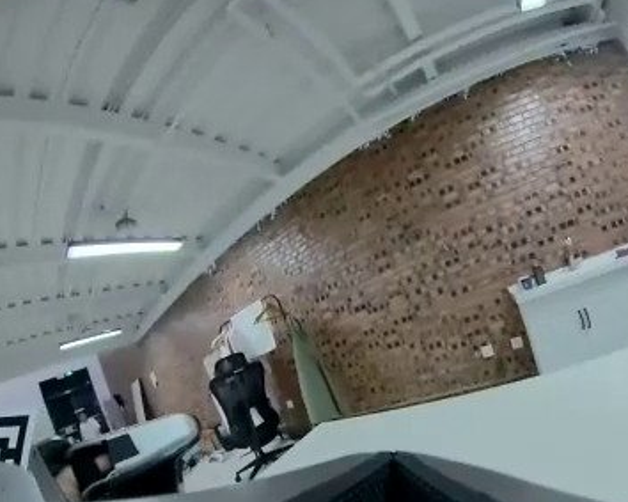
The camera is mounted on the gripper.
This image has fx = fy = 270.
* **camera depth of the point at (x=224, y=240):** 356 cm
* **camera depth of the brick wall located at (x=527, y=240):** 156 cm
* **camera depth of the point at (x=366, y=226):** 238 cm
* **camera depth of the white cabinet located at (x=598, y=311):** 92 cm
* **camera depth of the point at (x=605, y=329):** 87 cm
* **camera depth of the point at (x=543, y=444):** 19 cm
